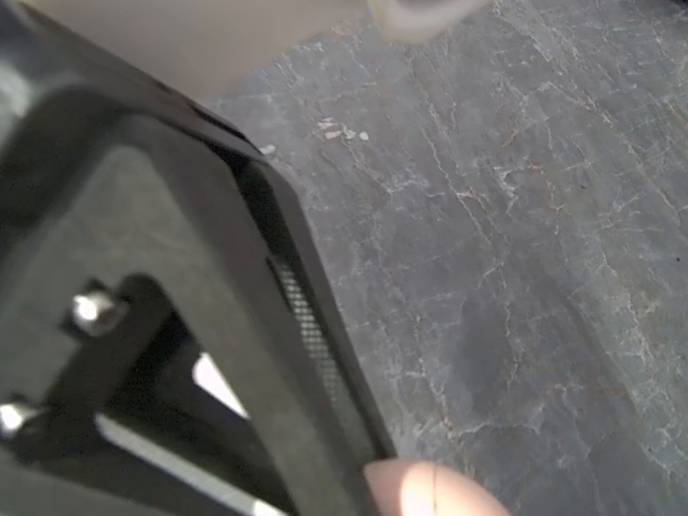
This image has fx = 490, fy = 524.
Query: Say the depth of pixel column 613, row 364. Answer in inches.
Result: 9.7 inches
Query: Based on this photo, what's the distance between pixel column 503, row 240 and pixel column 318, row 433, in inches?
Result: 9.4 inches
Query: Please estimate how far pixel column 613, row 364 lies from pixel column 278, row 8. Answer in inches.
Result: 9.3 inches
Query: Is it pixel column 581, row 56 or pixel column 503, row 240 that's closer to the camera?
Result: Pixel column 503, row 240
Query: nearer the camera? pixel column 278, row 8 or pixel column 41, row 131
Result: Pixel column 41, row 131
